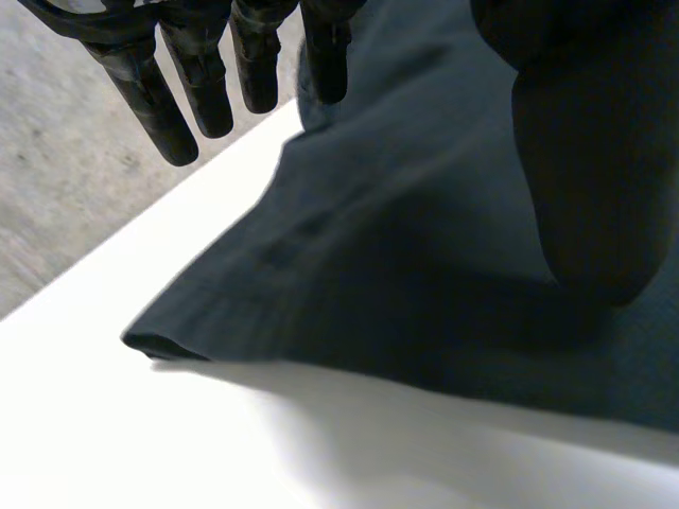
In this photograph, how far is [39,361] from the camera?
1.068ft

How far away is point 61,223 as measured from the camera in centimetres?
58.6

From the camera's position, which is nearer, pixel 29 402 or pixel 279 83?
pixel 29 402

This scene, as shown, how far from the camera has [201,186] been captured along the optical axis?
0.567m

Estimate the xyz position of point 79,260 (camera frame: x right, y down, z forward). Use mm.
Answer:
(-382, 3, 604)

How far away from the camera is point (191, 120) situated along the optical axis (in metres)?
0.697

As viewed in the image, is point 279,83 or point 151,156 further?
point 279,83

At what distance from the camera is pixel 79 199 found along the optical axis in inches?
23.57

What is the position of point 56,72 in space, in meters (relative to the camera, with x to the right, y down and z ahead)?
(-0.393, -0.257, 0.571)

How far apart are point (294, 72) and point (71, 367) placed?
2.340ft

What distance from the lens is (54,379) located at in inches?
11.07

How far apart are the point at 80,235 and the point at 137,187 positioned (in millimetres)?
111

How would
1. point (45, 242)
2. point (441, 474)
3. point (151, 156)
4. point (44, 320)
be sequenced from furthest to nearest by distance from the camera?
point (151, 156) → point (45, 242) → point (44, 320) → point (441, 474)

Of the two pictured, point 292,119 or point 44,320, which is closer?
point 44,320

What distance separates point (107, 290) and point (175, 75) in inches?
17.19

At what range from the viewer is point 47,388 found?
274 mm

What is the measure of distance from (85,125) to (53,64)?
3.34 inches

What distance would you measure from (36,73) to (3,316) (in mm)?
329

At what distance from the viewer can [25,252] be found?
56.2cm

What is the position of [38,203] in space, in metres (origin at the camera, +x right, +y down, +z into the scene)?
(-0.415, -0.076, 0.568)

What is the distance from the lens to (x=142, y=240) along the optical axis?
19.27 inches

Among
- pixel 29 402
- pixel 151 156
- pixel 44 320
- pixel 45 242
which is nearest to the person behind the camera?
pixel 29 402
